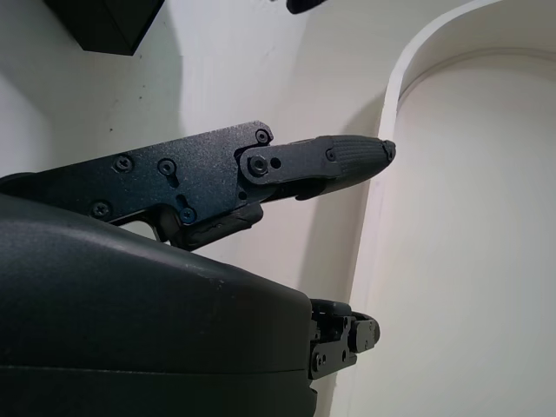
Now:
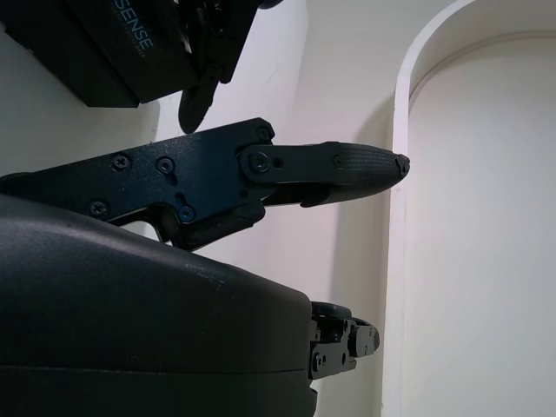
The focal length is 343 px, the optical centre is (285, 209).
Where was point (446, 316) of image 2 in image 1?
[406, 309]
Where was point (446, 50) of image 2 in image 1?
[441, 56]
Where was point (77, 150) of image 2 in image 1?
[69, 93]
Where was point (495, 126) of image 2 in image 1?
[477, 135]
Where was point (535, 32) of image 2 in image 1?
[525, 50]
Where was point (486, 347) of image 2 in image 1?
[440, 341]
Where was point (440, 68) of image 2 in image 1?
[433, 72]
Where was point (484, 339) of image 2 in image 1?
[439, 334]
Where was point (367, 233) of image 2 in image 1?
[343, 223]
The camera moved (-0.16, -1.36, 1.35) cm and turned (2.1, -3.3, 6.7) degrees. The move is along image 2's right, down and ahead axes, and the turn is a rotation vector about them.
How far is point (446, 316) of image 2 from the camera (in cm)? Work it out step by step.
Same point in image 1: (406, 309)
Lens distortion: small
Without the rotation = (406, 309) rotated by (-2.1, 3.3, -6.7) degrees = (442, 309)
Disparity in y = 309 − 316 = -7 px, too small to triangulate
Depth ≈ 81.5 cm
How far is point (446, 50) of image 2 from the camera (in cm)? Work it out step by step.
Same point in image 1: (441, 56)
Lens distortion: small
Without the rotation = (441, 56) rotated by (-2.1, 3.3, -6.7) degrees = (444, 49)
Disparity in x = 444 − 446 = -2 px, too small to triangulate
Depth ≈ 109.0 cm
